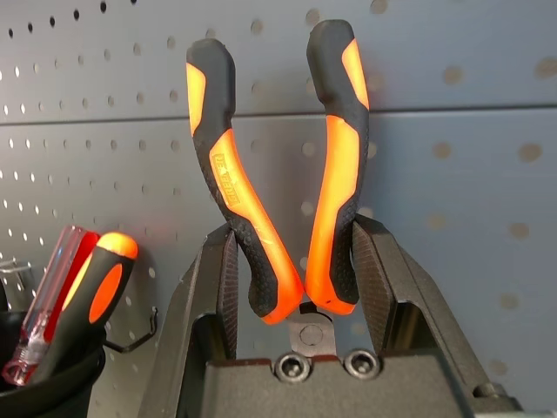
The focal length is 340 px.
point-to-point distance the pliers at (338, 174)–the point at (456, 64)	5.9 cm
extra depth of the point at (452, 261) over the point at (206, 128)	2.6 cm
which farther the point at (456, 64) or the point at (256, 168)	the point at (256, 168)
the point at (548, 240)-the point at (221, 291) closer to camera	the point at (221, 291)
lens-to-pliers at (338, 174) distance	9.9 cm
